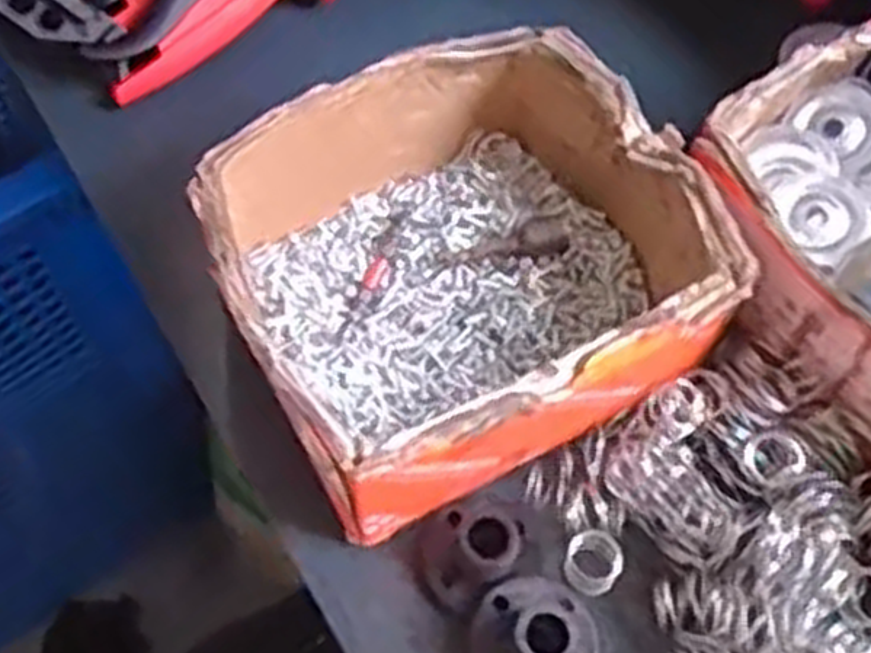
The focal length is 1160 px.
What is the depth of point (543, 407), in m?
0.393
